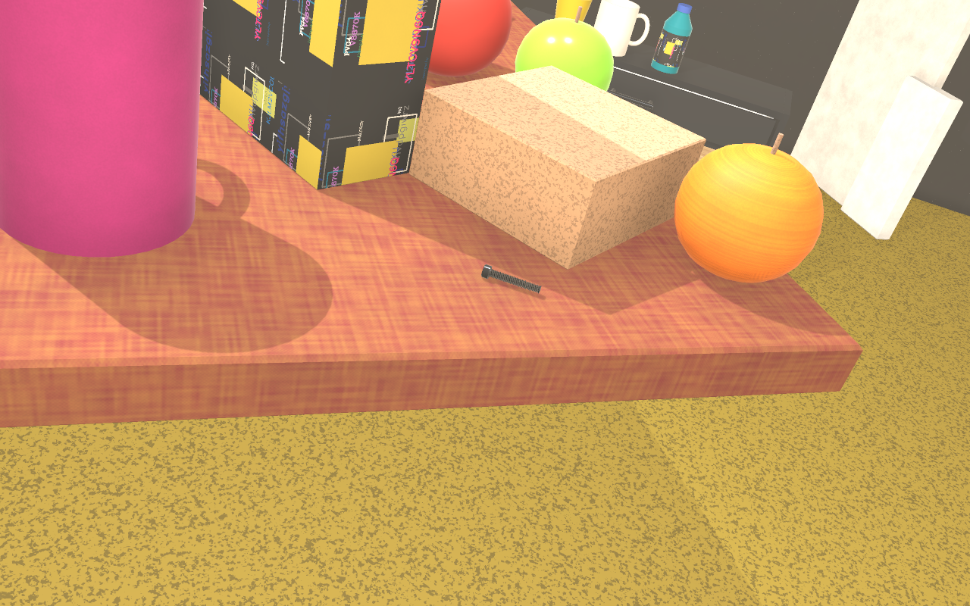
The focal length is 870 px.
- estimated depth of the box at x=552, y=160: 0.406m.
- direct distance the box at x=552, y=160–the spot at pixel x=308, y=47: 0.125m.
- the bolt at x=508, y=279 distance from viewpoint: 0.395m.
- which nearer the spot at pixel x=81, y=123 or the spot at pixel x=893, y=141: The spot at pixel x=81, y=123.
- sensor-to-spot at pixel x=308, y=47 distance: 0.407m.
- far object the spot at pixel x=478, y=539 vs the spot at pixel x=780, y=108: The spot at pixel x=780, y=108.
- camera-to-spot at pixel x=170, y=175 distance: 0.348m.
- the spot at pixel x=200, y=493 camera depth: 1.390m.
